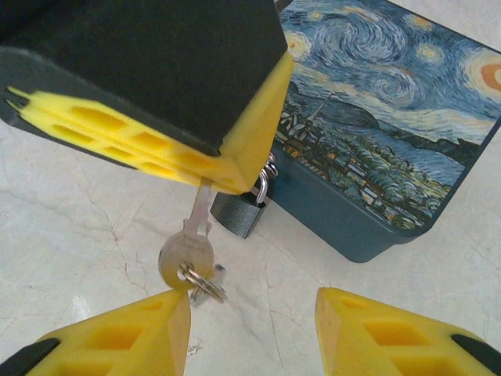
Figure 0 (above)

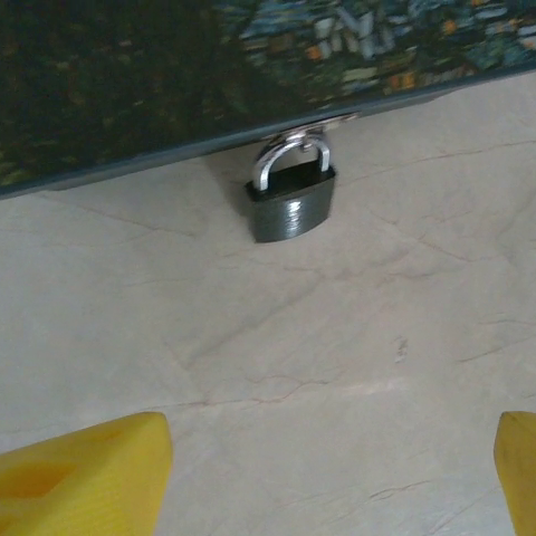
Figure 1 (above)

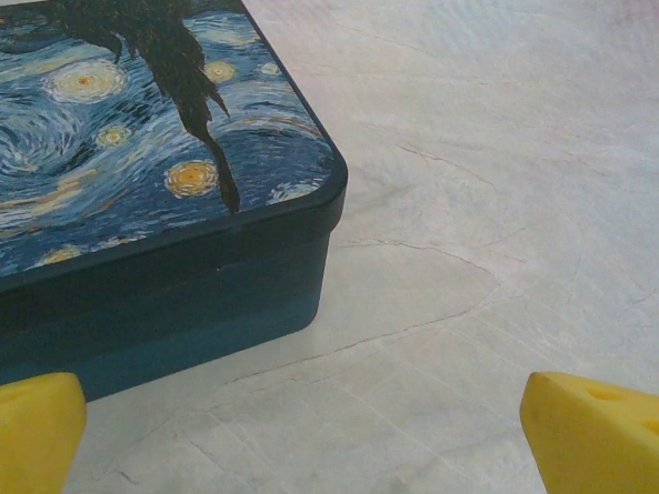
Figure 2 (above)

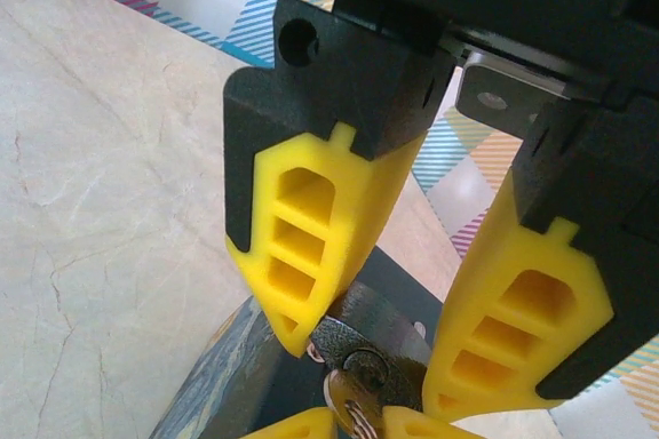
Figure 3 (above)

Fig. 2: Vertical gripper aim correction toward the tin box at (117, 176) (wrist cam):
up
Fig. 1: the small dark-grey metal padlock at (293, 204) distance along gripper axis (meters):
0.08
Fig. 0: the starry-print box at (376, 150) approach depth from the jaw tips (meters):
0.07
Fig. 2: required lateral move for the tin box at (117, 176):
left
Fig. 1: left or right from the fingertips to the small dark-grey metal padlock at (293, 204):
left
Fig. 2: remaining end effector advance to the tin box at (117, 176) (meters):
0.04
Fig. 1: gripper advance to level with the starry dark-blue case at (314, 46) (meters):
0.04
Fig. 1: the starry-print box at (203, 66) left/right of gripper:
left
